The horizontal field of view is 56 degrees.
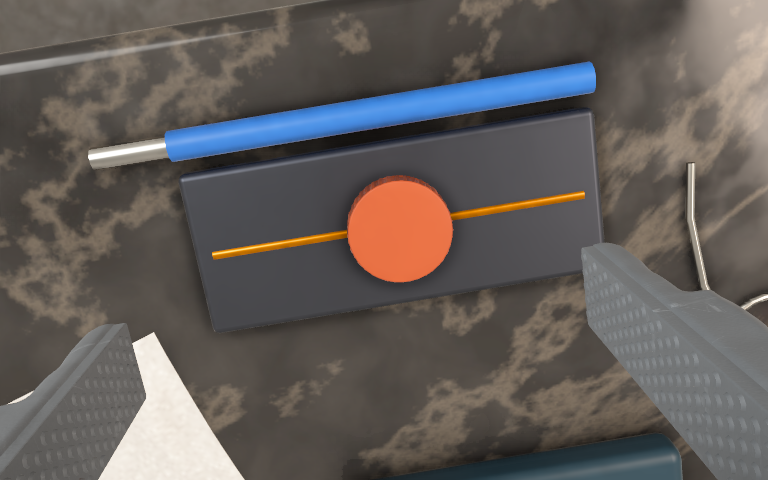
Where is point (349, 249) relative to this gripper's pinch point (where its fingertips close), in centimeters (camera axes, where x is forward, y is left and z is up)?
(18.0, 1.2, 1.9)

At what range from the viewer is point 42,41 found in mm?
1065

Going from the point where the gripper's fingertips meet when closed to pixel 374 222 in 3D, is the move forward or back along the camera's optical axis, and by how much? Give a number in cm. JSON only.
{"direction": "forward", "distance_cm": 16.0}

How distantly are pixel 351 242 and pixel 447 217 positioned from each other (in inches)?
1.99

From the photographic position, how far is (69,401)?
162mm

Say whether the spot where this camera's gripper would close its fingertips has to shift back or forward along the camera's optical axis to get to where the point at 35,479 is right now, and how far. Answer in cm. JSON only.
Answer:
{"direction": "back", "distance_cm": 6.6}

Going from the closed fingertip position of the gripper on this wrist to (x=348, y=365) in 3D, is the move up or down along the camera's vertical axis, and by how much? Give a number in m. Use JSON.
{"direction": "down", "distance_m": 0.049}

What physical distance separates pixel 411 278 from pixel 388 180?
0.173 feet

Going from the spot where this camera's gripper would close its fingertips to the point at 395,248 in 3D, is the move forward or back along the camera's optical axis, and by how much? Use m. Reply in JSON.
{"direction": "forward", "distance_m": 0.164}

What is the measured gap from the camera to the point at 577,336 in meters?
0.42

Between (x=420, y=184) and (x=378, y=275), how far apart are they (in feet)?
0.17

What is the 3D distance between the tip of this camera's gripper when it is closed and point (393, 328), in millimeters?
208

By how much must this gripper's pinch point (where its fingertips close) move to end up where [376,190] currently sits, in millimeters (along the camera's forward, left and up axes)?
(156, -3, 49)

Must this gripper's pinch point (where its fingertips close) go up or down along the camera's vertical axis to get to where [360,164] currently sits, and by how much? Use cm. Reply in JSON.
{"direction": "up", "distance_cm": 6.3}

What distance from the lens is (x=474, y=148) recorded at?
37.6 cm

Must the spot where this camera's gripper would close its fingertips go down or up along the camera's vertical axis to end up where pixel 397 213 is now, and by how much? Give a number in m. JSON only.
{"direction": "up", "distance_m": 0.037}

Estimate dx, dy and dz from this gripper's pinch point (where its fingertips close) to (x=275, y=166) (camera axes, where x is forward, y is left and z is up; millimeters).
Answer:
(167, 49, 62)

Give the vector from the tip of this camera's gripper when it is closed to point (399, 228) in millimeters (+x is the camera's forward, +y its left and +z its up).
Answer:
(162, -15, 30)

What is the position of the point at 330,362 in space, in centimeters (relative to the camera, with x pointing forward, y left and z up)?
(41.6, 3.1, -7.0)

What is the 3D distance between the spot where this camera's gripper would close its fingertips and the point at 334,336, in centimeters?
20.9
